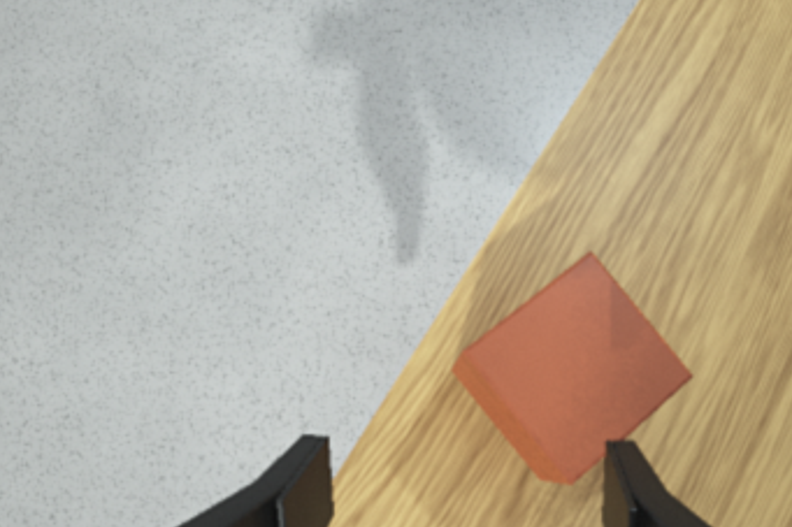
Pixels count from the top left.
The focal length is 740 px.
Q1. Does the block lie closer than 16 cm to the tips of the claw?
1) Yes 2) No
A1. 1

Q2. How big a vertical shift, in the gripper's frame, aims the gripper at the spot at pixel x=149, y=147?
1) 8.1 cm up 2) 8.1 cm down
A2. 1

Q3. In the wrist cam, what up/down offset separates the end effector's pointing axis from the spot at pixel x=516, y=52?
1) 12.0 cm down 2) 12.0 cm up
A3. 2

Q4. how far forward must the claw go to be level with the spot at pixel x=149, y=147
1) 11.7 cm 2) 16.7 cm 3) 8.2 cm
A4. 1

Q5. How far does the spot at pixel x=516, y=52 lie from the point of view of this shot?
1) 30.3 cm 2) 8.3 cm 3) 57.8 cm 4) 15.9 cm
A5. 1

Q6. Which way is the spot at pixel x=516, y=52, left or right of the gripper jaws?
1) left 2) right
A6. 2

